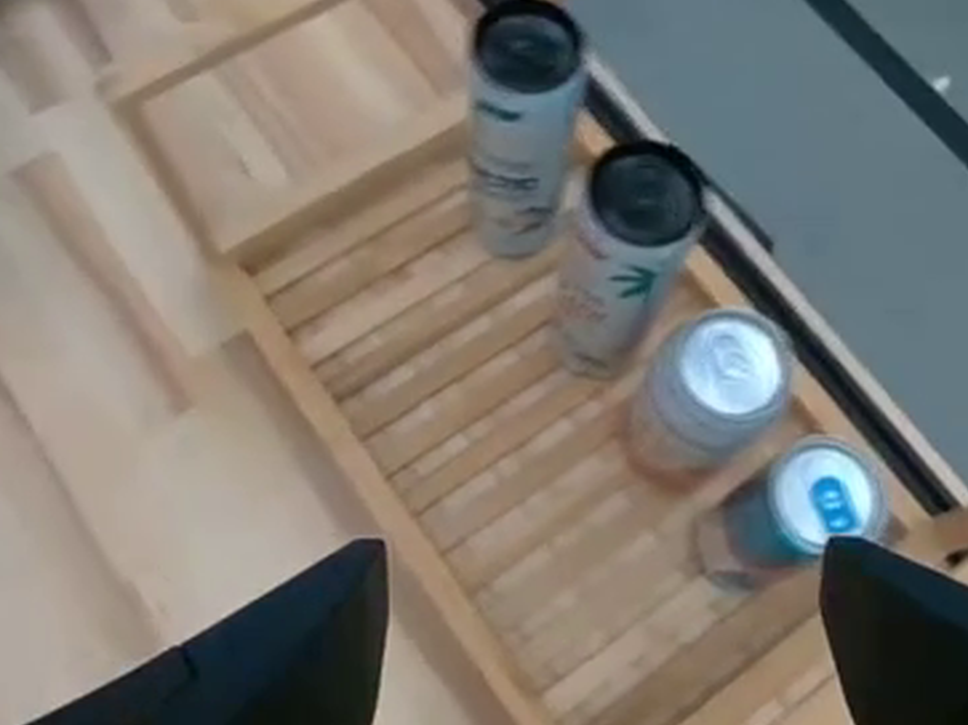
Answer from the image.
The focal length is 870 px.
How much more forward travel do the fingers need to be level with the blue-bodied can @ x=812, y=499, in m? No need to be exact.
Approx. 0.24 m.
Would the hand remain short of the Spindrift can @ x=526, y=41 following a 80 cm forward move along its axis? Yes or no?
No.
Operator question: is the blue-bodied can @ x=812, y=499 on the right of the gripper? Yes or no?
Yes.
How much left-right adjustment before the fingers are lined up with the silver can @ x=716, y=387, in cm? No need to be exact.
7 cm to the right.
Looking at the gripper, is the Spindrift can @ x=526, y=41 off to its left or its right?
Left.
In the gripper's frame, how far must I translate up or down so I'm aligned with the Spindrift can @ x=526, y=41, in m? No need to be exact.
0.08 m up.
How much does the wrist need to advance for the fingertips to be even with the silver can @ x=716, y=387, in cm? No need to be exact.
Approx. 28 cm.
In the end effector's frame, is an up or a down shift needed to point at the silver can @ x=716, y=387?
Down.
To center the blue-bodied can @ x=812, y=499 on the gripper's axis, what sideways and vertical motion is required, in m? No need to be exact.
0.11 m to the right / 0.10 m down.
